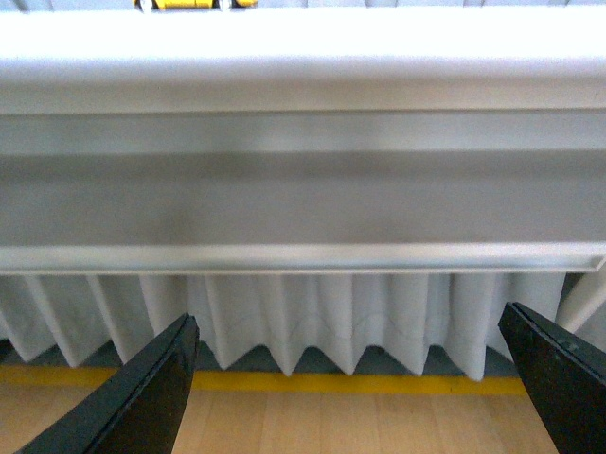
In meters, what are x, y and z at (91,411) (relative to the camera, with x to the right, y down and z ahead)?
(-0.038, 0.033, 0.067)

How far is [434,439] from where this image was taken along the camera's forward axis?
713mm

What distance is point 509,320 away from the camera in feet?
0.32

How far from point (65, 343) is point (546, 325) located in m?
0.95

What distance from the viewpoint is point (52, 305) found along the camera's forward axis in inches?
31.20

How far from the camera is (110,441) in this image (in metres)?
0.07

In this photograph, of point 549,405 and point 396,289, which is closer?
point 549,405

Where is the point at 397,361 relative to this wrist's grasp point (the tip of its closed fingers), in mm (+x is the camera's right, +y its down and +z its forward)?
(199, 266, 730)

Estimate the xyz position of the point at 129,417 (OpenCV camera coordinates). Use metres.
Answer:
(-0.033, 0.036, 0.071)

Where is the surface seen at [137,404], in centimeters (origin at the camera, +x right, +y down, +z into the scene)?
(-3.3, 3.4, 7.4)

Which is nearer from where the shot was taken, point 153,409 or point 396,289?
point 153,409

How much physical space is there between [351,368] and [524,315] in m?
0.76

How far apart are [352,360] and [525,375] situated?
0.75 m

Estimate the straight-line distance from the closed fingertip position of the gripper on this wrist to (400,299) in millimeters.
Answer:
707

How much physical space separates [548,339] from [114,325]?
854 millimetres

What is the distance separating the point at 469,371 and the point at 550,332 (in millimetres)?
800

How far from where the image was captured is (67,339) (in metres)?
0.82

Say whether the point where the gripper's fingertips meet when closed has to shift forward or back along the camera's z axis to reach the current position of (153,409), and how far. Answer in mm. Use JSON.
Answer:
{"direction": "back", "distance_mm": 21}

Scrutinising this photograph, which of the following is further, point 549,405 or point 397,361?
point 397,361

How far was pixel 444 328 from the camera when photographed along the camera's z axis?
825 millimetres

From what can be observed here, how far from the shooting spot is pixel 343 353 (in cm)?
79.4

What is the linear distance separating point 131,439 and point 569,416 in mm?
89

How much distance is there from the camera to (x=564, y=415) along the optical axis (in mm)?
79

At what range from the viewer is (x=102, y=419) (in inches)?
2.58
